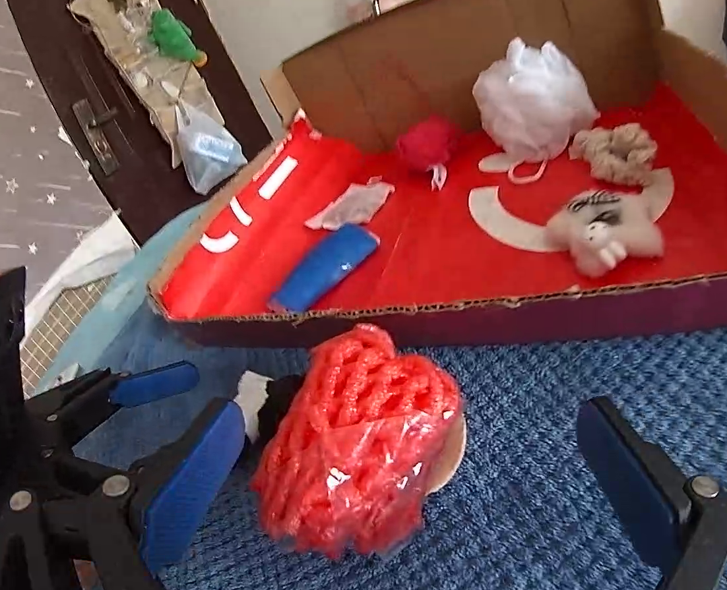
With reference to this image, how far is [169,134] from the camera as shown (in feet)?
3.780

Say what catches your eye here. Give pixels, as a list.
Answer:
- orange foam net (355, 440)

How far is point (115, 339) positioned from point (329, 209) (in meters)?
0.288

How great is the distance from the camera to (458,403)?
110 mm

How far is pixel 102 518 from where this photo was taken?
0.057 m

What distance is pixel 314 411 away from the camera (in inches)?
4.26

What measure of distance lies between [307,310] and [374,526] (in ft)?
0.528

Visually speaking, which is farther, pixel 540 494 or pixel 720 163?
pixel 720 163

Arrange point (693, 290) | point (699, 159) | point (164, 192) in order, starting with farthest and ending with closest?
point (164, 192), point (699, 159), point (693, 290)

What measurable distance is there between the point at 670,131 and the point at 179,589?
1.334 ft

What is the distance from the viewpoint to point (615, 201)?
0.176 meters

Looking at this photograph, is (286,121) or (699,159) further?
(286,121)

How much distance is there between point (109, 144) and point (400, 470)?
4.305 ft

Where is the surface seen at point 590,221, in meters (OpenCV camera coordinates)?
(0.111, -0.036, 0.174)

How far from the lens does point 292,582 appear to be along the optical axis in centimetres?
12.7

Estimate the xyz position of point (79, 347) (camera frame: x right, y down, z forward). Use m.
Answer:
(-0.399, 0.075, 0.460)

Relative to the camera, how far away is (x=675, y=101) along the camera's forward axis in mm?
206

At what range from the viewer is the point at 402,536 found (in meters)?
0.109
